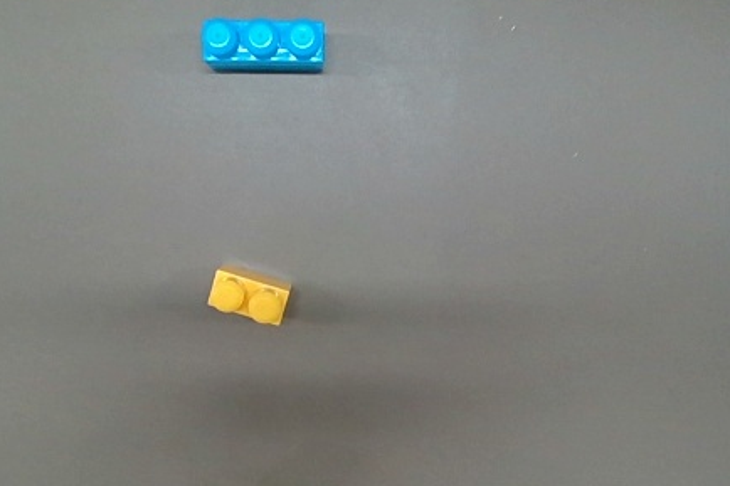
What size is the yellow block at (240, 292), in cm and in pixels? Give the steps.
True size ≈ 6.1 cm
Edge pixels: (212, 284), (285, 305)
Size in the image = sqrt((285 - 212)^2 + (305 - 284)^2) = 76 px
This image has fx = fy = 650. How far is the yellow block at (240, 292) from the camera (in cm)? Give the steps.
Depth = focal length * true size / size in the image = 650 * 6.1 / 76 = 52.2 cm
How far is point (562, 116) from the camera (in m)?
0.552
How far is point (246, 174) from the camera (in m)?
0.560
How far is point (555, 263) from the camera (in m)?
0.570
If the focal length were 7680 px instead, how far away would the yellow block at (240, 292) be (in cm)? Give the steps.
Depth = focal length * true size / size in the image = 7680 * 6.1 / 76 = 616.4 cm
